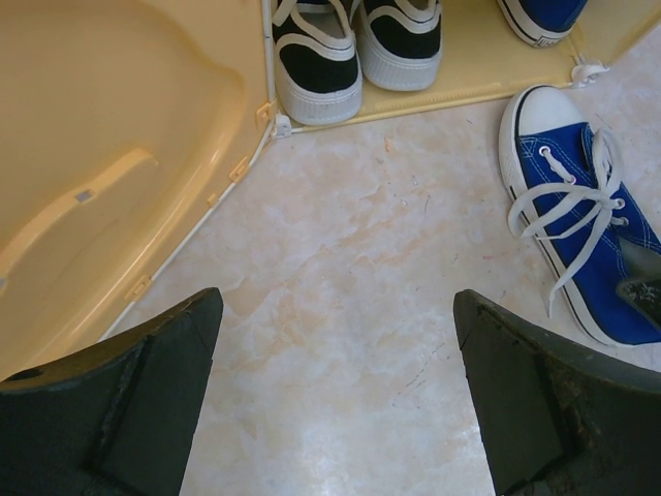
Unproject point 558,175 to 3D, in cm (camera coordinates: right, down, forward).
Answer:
(19.9, -6.6, 35.8)

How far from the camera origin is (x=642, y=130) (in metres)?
0.430

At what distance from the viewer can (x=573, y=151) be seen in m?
0.362

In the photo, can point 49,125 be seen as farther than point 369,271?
No

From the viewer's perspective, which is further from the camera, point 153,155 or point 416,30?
point 416,30

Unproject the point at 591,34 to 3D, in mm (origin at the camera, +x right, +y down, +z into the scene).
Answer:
(268, -225, 419)

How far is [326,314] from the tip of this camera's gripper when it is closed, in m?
0.195

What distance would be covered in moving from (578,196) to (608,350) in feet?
0.474

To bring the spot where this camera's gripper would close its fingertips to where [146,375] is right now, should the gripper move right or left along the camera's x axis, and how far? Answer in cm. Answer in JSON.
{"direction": "left", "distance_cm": 4.5}

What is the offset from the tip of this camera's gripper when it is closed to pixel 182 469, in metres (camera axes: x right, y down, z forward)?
(-0.045, 0.044, -0.035)

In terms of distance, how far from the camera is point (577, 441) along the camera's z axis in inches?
2.84

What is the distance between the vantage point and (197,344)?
0.126 m

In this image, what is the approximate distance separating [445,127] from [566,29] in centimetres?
16.7

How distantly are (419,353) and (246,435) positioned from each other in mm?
154

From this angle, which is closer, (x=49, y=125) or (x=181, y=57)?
(x=49, y=125)

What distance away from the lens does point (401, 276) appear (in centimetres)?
35.7

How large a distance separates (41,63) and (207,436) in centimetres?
26.5

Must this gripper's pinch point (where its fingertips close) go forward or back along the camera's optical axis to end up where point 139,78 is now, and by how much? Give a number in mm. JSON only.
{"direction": "forward", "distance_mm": 45}

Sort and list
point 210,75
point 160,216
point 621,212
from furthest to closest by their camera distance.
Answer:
point 621,212
point 160,216
point 210,75

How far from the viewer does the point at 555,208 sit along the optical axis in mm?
347

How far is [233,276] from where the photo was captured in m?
0.339

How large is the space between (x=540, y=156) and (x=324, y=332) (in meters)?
0.250

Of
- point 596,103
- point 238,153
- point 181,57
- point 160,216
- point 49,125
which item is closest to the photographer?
point 49,125

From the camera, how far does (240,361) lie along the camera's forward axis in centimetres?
32.3

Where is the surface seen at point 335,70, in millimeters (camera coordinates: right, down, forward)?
(-1, -144, 325)

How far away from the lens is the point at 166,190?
27.1 cm

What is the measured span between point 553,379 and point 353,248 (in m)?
0.280
